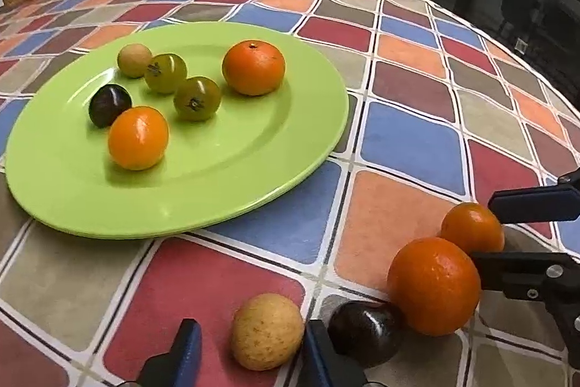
Prompt: Which one is closer to the lens, the tan speckled round fruit at [268, 324] or the green plate at [223, 167], in this image?
Response: the tan speckled round fruit

Prompt: Give me the direct distance from the smaller orange at [138, 137] to the tan speckled round fruit at [268, 324]. Round it.
Response: about 11 cm

Prompt: How far from the camera would you say the smaller orange at [138, 137] is? Round it.
Response: about 15 cm

Prompt: Does the tan speckled round fruit at [268, 324] fit in 1.4 cm of space side to side? Reply YES or NO.
Response: NO

